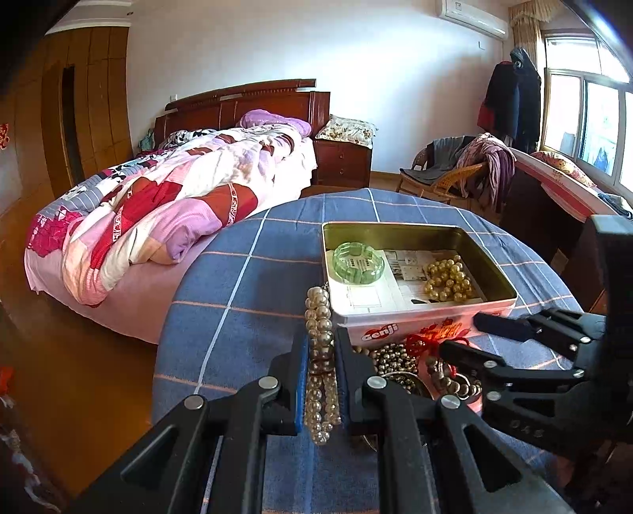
How far does the spot at (161,361) lie from the point of view of this shot? Use cm. Just the number. 16.8
Which is the far one, the spot at (179,85) or the spot at (427,301)? spot at (179,85)
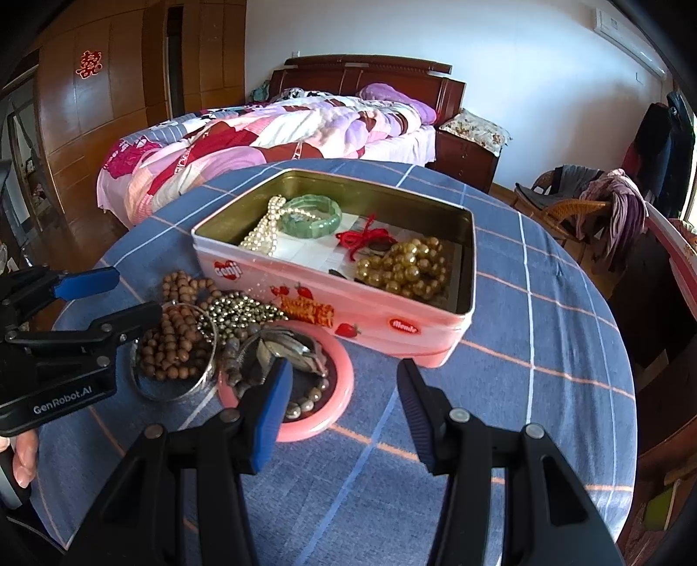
How far does the spot at (537,324) lie from the point of view of this shot? Use cm. Just the number. 18.0
Which is the far one, the spot at (265,156) or the spot at (487,462)? spot at (265,156)
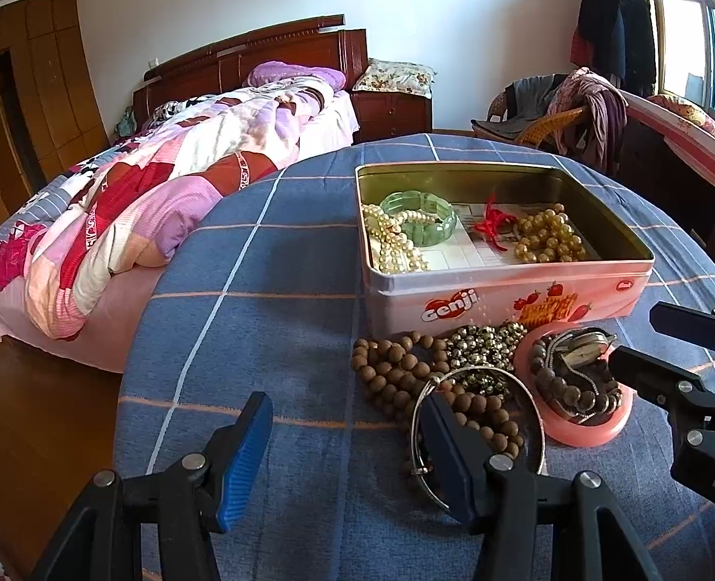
How far does the spot at (353,159) lie from the point of view of this shot? Use cm. Just the number. 35.9
Which is the far one, the spot at (471,106) or the spot at (187,201)? spot at (471,106)
